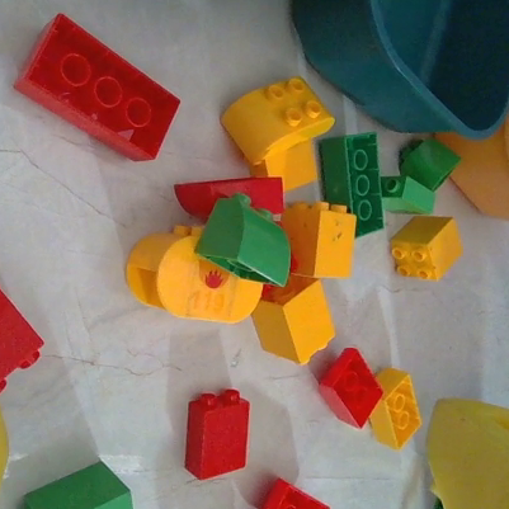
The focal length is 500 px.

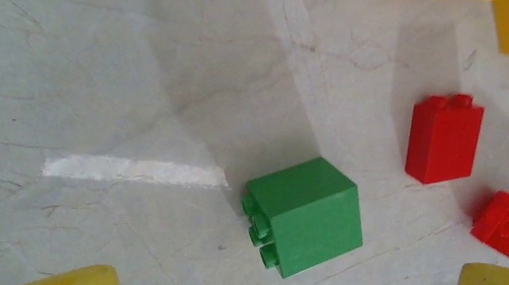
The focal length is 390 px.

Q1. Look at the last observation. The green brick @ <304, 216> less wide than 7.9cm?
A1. yes

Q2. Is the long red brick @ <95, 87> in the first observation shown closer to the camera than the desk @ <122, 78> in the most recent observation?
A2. no

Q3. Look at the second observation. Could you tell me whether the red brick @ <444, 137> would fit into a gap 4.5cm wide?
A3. yes

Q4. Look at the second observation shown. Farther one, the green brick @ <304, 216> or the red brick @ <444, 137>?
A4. the red brick

